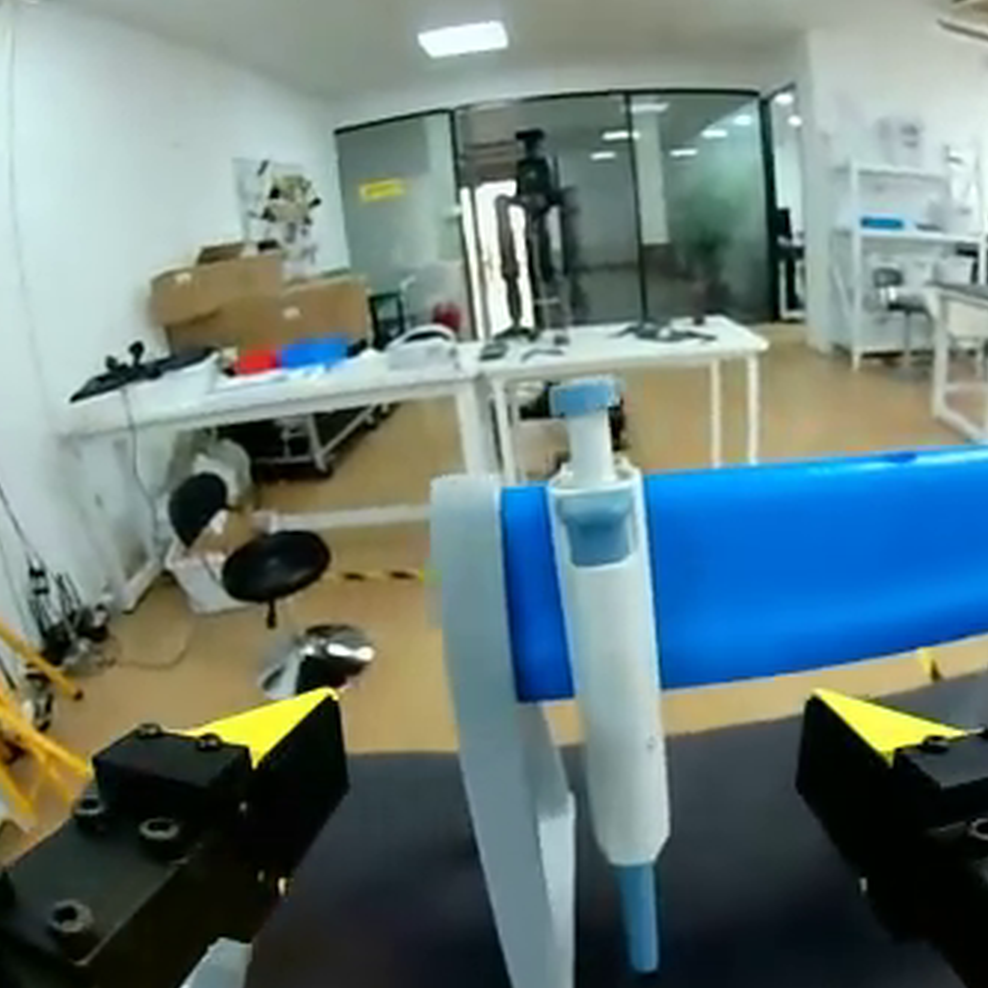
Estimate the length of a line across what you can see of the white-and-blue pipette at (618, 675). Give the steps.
True size ≈ 2.3 cm
Opposite edges: (572, 680), (658, 671)
Apparent size = √((658 − 572)² + (680 − 671)²) = 86 px
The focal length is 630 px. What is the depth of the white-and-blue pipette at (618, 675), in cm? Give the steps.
Depth = focal length × true size ÷ apparent size = 630 × 2.3 ÷ 86 = 16.8 cm
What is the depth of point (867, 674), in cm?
145.2
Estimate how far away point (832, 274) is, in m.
4.319
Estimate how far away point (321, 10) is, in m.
2.757
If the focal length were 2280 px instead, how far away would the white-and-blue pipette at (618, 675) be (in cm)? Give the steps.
Depth = focal length × true size ÷ apparent size = 2280 × 2.3 ÷ 86 = 61.0 cm
